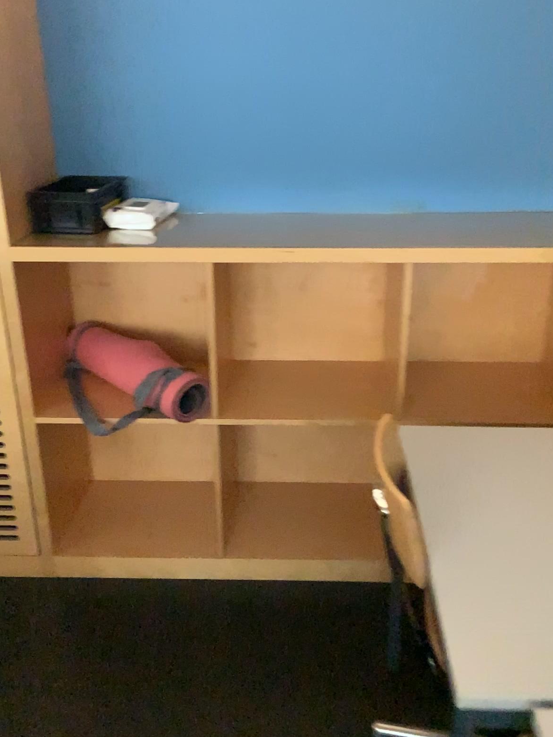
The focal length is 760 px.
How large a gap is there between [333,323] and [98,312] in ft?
2.58

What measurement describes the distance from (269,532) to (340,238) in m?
1.01

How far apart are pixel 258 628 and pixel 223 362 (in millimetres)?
799

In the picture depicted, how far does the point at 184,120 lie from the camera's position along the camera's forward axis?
2.29 meters

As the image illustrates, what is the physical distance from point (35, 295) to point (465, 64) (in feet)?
4.75

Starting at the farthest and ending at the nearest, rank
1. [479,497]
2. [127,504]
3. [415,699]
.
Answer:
[127,504] → [415,699] → [479,497]

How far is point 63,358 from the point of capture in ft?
7.85

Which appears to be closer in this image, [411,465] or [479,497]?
[479,497]

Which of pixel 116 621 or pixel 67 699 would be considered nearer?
pixel 67 699

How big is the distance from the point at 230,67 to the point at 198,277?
64 cm

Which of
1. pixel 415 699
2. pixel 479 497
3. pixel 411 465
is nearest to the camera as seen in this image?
pixel 479 497

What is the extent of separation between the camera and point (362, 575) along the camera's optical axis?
2365 mm

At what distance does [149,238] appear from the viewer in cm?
211

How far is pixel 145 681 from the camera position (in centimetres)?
203

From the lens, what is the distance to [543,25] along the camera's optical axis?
2.13 m

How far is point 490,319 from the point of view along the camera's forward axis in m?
2.51

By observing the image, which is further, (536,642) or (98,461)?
(98,461)

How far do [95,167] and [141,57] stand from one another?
1.21 feet

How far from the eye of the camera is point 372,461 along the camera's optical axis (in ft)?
8.85

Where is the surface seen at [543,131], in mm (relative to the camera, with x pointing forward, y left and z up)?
(2250, -806, 716)

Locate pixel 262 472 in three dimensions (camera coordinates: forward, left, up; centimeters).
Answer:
(275, 5, -37)

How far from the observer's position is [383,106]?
2247 millimetres

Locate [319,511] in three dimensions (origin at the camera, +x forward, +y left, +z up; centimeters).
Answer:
(261, -15, -49)
